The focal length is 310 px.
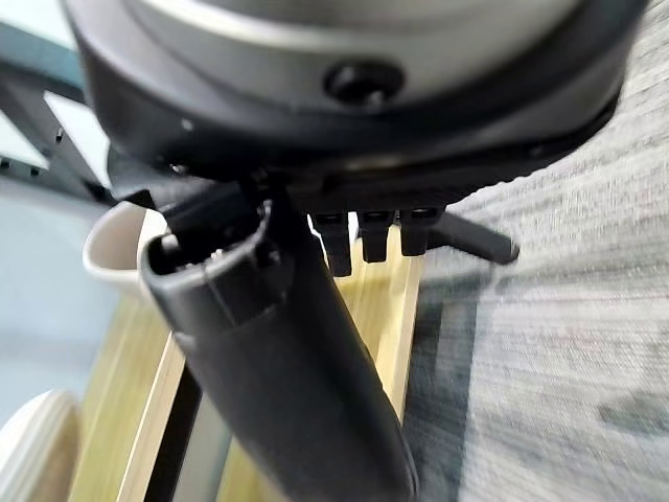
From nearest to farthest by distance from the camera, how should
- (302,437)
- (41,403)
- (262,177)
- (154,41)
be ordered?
(154,41) < (262,177) < (302,437) < (41,403)

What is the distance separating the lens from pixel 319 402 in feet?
0.282

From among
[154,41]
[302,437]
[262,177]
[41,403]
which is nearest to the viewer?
[154,41]

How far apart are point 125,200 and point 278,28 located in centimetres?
4.6

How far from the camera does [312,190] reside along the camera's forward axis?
0.070 meters

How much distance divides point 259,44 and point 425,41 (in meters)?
0.022

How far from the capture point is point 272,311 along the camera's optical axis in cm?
7.4

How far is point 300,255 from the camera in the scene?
0.077 metres

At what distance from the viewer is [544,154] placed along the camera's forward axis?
0.214ft

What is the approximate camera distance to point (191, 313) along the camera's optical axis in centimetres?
6.9

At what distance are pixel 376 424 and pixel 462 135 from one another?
8.3 centimetres

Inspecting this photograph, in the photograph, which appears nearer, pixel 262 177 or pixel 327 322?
pixel 262 177

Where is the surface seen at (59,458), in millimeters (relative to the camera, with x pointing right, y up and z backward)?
(-98, -71, -111)

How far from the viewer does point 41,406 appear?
0.114 metres

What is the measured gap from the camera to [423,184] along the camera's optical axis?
0.220ft

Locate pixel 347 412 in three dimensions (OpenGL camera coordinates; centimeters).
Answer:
(0.4, -4.4, -9.1)

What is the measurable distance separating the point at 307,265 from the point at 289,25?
50 mm

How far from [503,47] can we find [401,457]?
108 mm

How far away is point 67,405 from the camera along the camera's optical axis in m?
0.119

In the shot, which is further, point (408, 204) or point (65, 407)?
point (65, 407)

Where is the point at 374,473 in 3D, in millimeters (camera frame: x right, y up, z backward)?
(12, -64, -95)

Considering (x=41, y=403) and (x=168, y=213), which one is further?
(x=41, y=403)

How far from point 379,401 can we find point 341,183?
70 millimetres
